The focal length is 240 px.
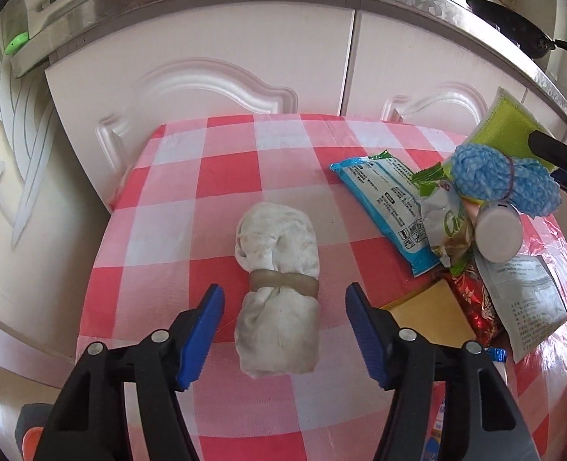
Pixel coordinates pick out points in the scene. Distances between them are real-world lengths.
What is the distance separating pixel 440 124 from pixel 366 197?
0.273 m

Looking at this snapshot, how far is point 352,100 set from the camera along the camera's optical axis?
0.271 m

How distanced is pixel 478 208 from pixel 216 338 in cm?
18.6

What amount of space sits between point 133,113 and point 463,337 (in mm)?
397

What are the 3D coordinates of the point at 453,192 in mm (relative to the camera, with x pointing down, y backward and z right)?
(-26, -134, 117)

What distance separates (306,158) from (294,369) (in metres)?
0.182

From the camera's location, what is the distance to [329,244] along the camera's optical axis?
0.163 meters

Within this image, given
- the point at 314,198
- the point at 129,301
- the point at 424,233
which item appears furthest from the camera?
the point at 314,198

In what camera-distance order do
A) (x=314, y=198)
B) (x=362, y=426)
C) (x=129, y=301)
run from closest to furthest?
(x=362, y=426) → (x=129, y=301) → (x=314, y=198)

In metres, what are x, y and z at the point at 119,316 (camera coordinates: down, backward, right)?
(0.058, -0.124, -0.109)

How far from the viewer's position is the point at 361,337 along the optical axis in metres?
0.091

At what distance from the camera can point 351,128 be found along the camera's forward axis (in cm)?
25.8

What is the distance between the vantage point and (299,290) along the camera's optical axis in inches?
4.39

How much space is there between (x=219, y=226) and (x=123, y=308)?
93mm

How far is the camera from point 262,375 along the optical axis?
0.295 feet

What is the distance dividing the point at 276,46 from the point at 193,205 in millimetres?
195

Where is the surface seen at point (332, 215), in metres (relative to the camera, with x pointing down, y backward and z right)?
(-0.011, -0.179, 0.037)

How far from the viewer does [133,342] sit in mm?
116

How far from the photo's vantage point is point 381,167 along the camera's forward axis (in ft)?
0.613

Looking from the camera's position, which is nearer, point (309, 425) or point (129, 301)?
point (309, 425)

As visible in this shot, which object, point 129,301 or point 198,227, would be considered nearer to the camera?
point 129,301

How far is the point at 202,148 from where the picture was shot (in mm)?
227

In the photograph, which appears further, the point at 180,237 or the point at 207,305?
the point at 180,237
